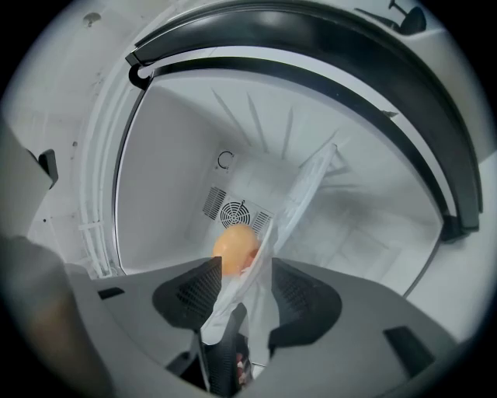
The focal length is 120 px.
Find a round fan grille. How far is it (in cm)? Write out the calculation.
Pixel: (234, 211)
Opposite edges: (219, 216), (248, 212)
Apparent size = √((248 - 219)² + (216 - 212)²) = 29 px
True size ≈ 8.0 cm
Distance from the camera = focal length × true size / apparent size = 120 × 8.0 / 29 = 33.1 cm
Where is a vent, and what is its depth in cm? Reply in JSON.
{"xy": [216, 195], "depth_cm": 31.3}
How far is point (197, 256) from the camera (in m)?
0.327
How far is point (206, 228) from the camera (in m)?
0.329
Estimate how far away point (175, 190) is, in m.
0.222
